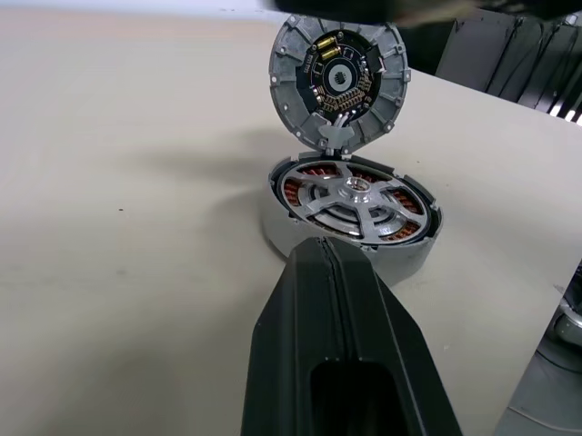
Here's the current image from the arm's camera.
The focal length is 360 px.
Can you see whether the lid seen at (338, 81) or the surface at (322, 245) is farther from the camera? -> My answer is the lid seen at (338, 81).
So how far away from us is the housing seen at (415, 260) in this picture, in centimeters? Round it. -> It's 17 centimeters away.
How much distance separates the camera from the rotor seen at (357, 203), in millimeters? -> Looks like 180 millimeters.
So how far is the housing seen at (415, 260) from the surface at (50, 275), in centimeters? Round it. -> Estimated: 16 centimeters.
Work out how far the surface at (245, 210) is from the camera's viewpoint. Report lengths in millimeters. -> Approximately 200 millimeters.
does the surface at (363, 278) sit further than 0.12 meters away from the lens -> Nope
